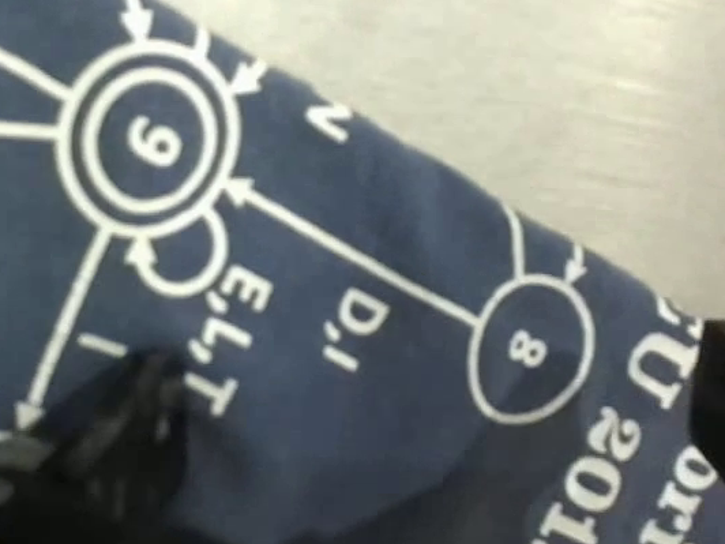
How much deeper does the spot at pixel [619, 59] sit in the image than the spot at pixel [168, 29]? Measure in cm. No need to be exact.
5

What distance separates the spot at pixel [420, 184] from the camera? Measure in cm. No need to be exact.
16

How far away from the viewer does the spot at pixel [266, 236] sit? Measure in cm. No need to be exact.
15

How much distance separates the camera from the spot at pixel [624, 216]? Measure in cm. No need to be exact.
19

What's the z-distance of the spot at pixel [650, 83] from the camera? Measure in cm. No need to be exact.
19

How far away does the spot at pixel [626, 483] sit from the point where this was shot? Measure in cm. No need to be exact.
19

